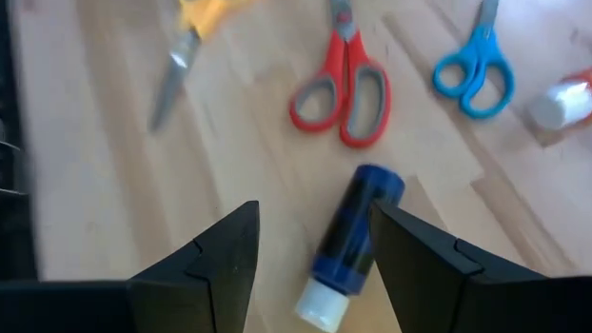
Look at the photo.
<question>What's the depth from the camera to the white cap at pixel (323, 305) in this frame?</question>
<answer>About 17.2 centimetres.</answer>
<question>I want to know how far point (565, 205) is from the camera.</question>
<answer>About 20.3 centimetres.</answer>
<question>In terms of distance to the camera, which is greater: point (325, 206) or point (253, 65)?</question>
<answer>It would be point (253, 65).</answer>
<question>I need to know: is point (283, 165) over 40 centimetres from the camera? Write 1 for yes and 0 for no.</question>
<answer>0</answer>
